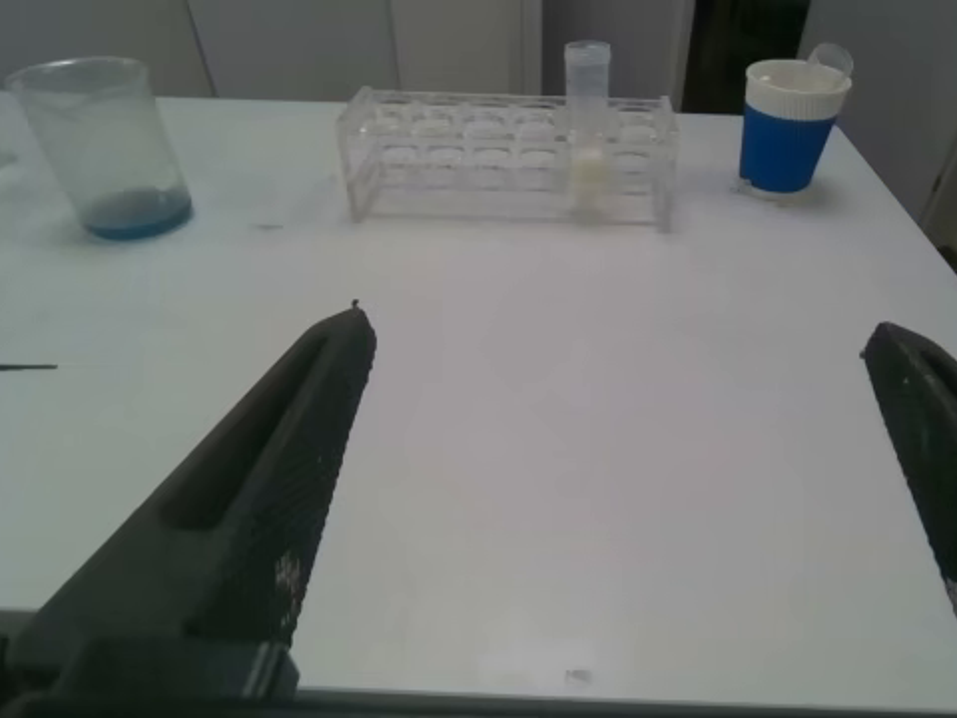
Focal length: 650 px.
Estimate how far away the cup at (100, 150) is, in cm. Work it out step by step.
Real span ≈ 12.1 cm
Edges: (70, 60), (130, 237)
Span in pixels = √((130 − 70)² + (237 − 60)²) = 187 px
Distance from the camera = focal length × real span ÷ span in pixels = 650 × 12.1 ÷ 187 = 42.1 cm
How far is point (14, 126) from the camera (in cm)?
60.1
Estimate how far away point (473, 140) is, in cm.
49.0
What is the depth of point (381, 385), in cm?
35.1
